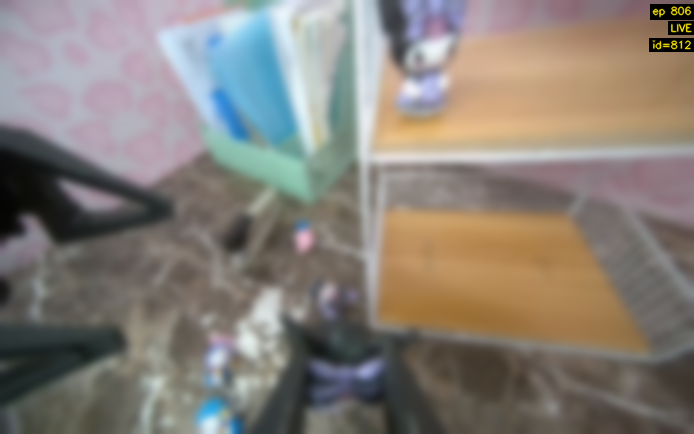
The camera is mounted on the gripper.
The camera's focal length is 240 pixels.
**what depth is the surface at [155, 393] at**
~29.7 centimetres

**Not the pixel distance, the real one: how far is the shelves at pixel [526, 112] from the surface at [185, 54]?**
~58.4 centimetres

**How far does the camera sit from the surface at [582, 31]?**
~21.7 centimetres

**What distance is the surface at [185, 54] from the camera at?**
~47.3 centimetres

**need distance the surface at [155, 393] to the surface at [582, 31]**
~57.5 centimetres

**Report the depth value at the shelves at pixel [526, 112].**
~14.0 centimetres

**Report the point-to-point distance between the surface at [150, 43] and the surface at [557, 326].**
~87.5 centimetres

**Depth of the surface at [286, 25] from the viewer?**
~36.8 centimetres

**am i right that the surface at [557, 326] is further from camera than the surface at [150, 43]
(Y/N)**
N

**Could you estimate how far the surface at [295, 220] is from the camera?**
~45.9 centimetres

